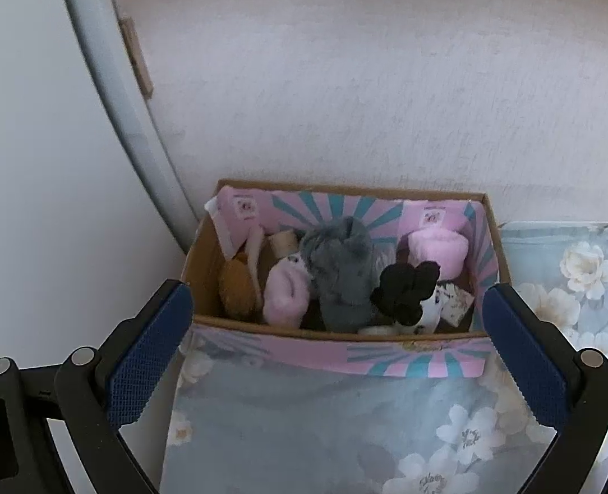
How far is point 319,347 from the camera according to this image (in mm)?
340

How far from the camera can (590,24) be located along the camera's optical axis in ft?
0.609

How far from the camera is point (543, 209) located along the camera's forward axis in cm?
37.8

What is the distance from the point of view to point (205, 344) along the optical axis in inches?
15.96

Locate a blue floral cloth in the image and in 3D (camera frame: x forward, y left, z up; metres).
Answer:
(338, 448), at (0.326, -0.031, -0.217)

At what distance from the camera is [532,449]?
0.273 metres

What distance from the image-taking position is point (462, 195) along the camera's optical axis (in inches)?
14.41

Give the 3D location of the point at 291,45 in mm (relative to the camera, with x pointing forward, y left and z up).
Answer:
(275, 14, 180)

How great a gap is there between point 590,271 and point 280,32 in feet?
1.678

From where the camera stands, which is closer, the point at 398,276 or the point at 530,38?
the point at 530,38

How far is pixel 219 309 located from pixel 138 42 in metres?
0.316

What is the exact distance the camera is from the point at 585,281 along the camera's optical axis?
0.372 metres

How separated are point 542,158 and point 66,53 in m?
0.513

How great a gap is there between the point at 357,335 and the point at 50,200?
30.9 centimetres

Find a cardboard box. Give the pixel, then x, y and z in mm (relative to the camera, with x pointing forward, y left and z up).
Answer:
(338, 334), at (323, -32, -84)

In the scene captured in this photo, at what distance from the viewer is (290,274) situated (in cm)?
38.4

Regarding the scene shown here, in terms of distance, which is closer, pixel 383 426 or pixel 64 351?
pixel 64 351

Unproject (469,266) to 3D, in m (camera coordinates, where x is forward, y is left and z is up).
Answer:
(0.372, -0.192, -0.026)

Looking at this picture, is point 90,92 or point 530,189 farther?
point 530,189
